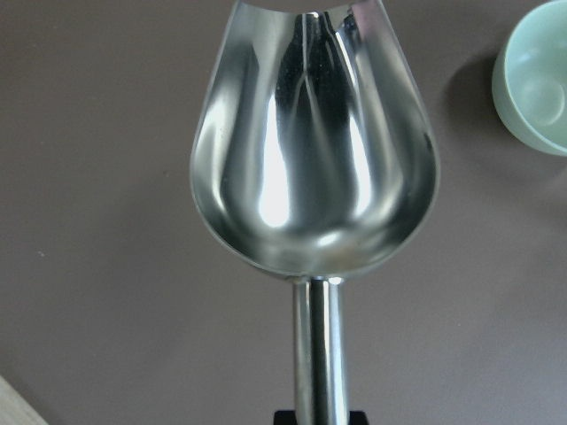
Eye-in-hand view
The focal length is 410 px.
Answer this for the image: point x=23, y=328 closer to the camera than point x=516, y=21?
yes
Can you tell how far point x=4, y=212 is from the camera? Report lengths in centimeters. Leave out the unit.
34.8
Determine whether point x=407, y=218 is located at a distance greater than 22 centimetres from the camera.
no
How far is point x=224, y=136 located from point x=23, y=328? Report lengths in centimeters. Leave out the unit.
29.7
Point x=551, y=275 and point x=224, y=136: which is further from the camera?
point x=551, y=275
